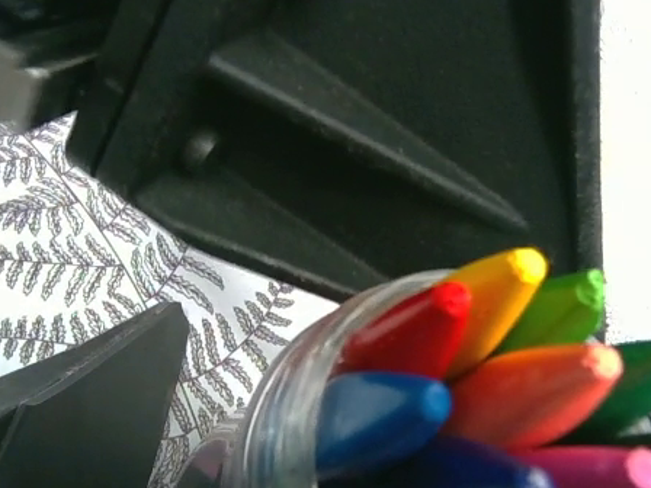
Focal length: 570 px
1. How much extra depth does point (180, 324) have over point (73, 407)?
57 mm
2. dist point (534, 159) to point (480, 387)?
30 mm
3. dist point (180, 324) to point (554, 145)?
107 mm
